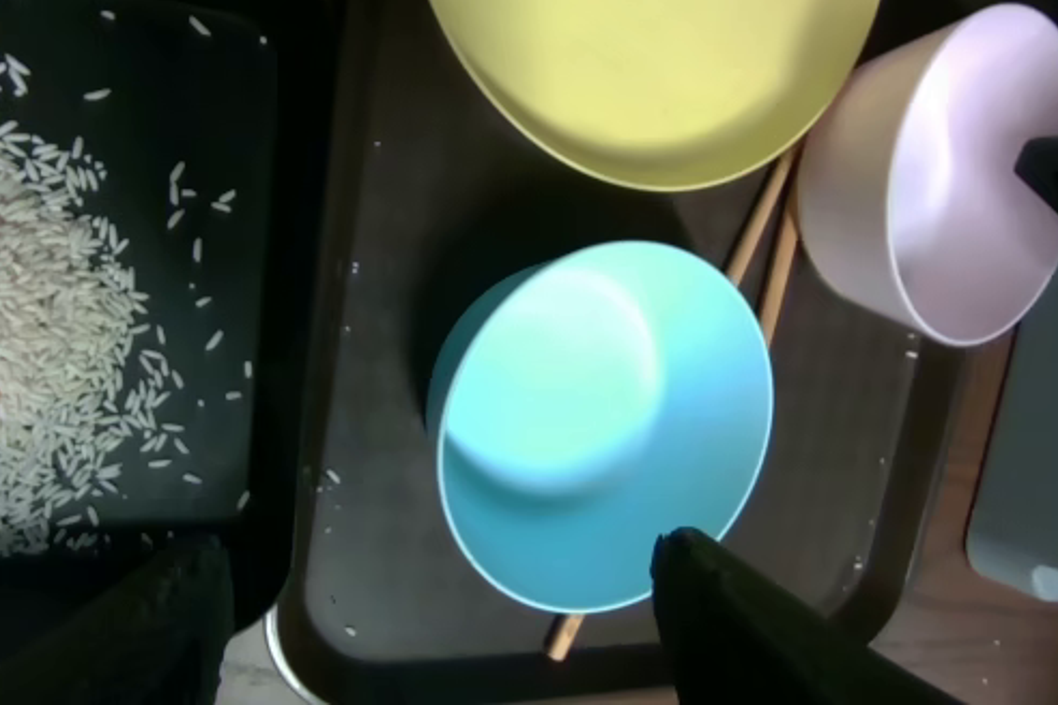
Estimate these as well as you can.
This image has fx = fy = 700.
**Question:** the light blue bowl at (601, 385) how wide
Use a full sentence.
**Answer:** The width of the light blue bowl at (601, 385) is 0.114 meters.

